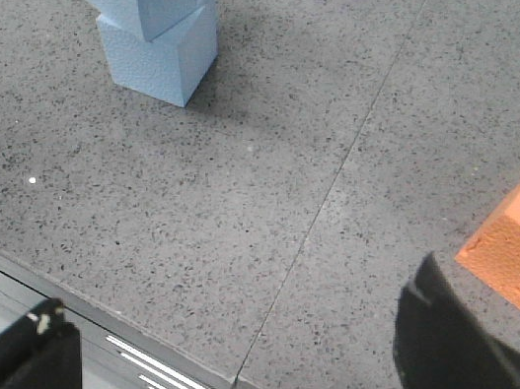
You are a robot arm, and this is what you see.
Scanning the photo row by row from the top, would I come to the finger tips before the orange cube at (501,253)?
no
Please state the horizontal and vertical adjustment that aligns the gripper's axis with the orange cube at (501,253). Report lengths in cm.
right 14.6 cm, down 5.0 cm
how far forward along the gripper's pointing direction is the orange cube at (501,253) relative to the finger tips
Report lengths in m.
0.140 m
